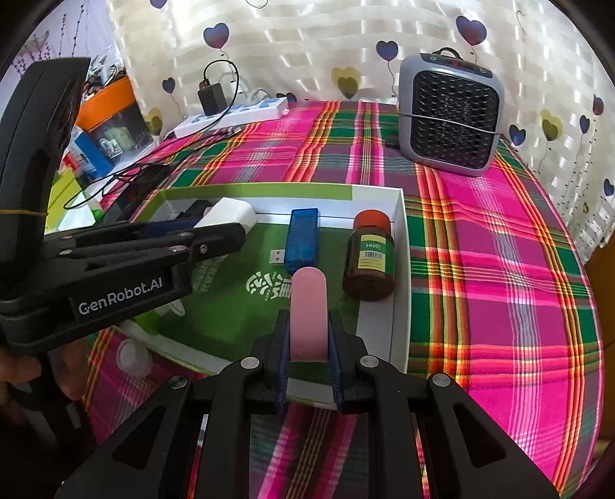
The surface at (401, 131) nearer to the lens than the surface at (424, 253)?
no
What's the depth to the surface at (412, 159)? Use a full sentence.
In this image, the depth of the surface at (412, 159) is roughly 22.8 centimeters.
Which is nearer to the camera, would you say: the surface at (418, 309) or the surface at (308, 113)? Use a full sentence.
Of the two, the surface at (418, 309) and the surface at (308, 113), the one nearest the camera is the surface at (418, 309).
